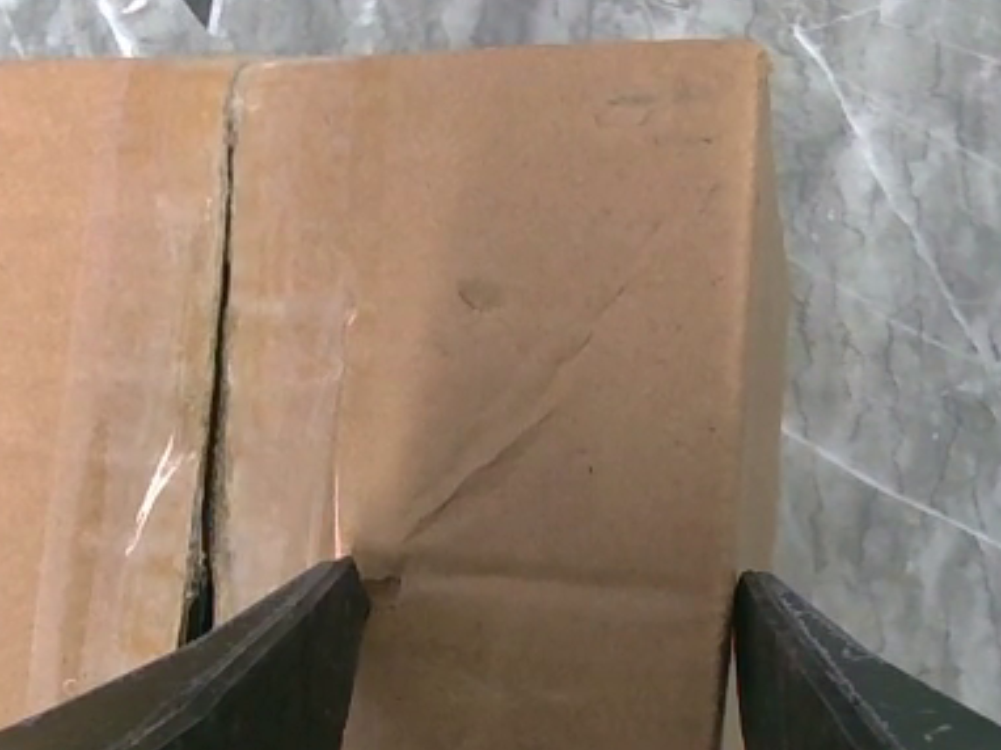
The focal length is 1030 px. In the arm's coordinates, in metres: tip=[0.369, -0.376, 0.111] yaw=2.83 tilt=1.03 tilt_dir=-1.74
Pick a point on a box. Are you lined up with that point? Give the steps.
Box: pixel (137, 326)
Spot straight below the gripper: (545, 592)
Error right in the image ~ -0.062 m
Error up in the image ~ 0.039 m
Image right, in the arm's axes = (cos(yaw), sin(yaw)) = (cos(2.83), sin(2.83)) = (-0.952, 0.307)
Image up, in the arm's axes = (-sin(yaw), cos(yaw)) = (-0.307, -0.952)
Move = error right * image right + error up * image up = -0.062 * (-0.952, 0.307) + 0.039 * (-0.307, -0.952) = (0.047, -0.056) m
Goal = tip + move = (0.369, -0.376) + (0.047, -0.056) = (0.416, -0.432) m
Length of the move = sqrt(0.047**2 + (-0.056)**2) = 0.073 m
Lined up (within 0.02 m)? 0.073 >= 0.02, so no
